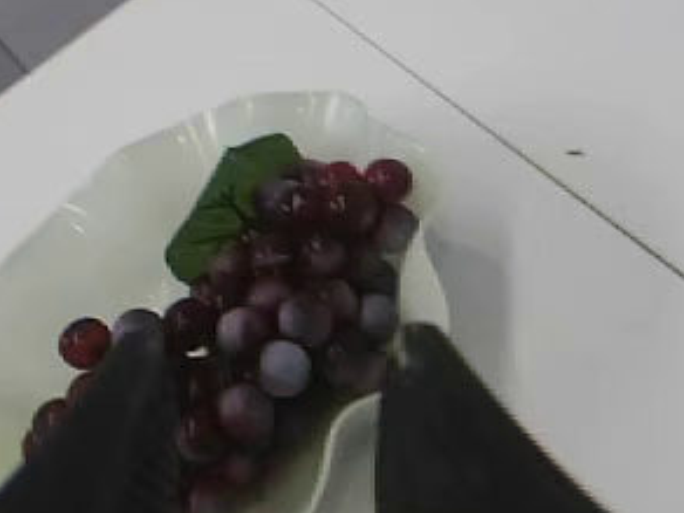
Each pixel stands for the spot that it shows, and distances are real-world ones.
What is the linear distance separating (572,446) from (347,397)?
0.077 meters

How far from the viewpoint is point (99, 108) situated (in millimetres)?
668

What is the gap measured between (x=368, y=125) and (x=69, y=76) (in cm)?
31.5

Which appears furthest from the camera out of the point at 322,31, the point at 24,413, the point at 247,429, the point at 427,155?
the point at 322,31

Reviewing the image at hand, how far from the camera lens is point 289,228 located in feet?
1.418

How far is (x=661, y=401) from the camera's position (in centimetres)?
39.4

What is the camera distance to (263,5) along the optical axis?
25.92 inches

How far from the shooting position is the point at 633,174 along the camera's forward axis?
0.458 m

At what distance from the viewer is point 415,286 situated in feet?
1.355

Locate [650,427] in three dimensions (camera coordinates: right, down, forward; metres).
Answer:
(0.100, 0.054, 0.391)

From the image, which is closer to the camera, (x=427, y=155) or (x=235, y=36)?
(x=427, y=155)

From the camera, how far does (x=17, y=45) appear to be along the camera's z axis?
121.9 cm

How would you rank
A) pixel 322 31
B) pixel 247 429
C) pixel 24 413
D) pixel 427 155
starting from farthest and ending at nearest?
pixel 322 31
pixel 24 413
pixel 427 155
pixel 247 429

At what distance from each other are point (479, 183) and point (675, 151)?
0.265ft

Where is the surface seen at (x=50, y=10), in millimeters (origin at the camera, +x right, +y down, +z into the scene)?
(-316, -265, 1211)

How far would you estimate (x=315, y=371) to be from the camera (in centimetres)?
40.5

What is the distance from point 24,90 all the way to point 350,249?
0.378 meters

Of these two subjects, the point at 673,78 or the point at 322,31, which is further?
the point at 322,31

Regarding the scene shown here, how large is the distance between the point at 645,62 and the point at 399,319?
164 millimetres

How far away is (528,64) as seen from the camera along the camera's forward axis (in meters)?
0.524

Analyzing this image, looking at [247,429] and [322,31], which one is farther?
[322,31]

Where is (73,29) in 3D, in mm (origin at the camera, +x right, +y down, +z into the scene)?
(-295, -249, 1234)

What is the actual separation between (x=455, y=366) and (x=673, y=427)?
29.7 centimetres
